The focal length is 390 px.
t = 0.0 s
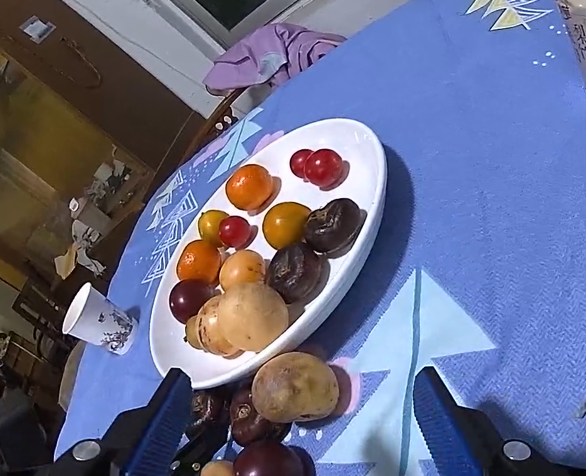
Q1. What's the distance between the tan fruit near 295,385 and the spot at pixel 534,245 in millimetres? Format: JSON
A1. {"estimate_mm": 145}

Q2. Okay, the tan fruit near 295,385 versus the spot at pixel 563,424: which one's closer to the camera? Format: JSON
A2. {"estimate": "spot at pixel 563,424"}

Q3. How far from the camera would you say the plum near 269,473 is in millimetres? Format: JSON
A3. {"estimate_mm": 171}

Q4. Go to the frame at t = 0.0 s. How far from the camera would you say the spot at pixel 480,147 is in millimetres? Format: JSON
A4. {"estimate_mm": 241}

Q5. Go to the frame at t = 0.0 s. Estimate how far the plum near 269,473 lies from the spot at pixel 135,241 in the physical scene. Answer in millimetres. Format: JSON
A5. {"estimate_mm": 593}

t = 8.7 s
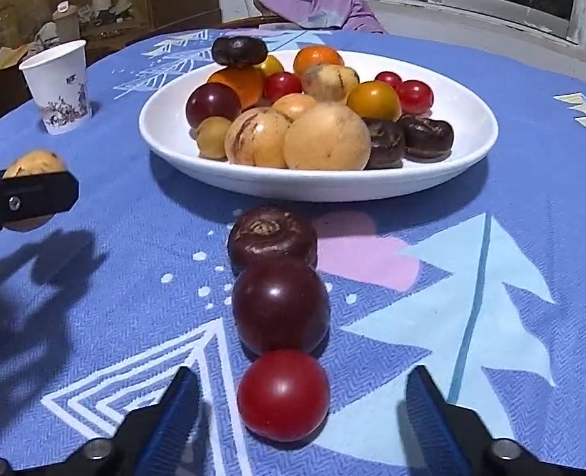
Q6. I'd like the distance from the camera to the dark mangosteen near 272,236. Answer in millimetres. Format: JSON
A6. {"estimate_mm": 176}

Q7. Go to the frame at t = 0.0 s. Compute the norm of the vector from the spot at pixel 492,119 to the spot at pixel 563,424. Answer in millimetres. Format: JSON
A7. {"estimate_mm": 212}

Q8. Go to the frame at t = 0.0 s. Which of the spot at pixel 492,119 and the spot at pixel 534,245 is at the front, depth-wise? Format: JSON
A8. {"estimate": "spot at pixel 534,245"}

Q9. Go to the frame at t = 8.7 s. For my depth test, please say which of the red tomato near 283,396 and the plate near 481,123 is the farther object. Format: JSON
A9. {"estimate": "plate"}

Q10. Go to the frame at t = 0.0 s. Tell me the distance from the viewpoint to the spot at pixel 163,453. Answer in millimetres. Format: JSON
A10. {"estimate_mm": 86}

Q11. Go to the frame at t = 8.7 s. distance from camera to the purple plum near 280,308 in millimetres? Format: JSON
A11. {"estimate_mm": 133}

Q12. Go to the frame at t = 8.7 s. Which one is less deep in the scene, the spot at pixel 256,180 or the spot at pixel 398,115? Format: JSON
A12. {"estimate": "spot at pixel 256,180"}

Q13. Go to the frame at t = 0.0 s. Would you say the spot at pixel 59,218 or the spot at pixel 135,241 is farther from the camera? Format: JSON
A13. {"estimate": "spot at pixel 59,218"}

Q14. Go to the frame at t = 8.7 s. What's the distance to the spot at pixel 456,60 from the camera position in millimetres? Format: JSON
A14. {"estimate_mm": 452}

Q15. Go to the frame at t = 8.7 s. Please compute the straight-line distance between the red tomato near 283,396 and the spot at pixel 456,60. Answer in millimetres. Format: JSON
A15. {"estimate_mm": 500}

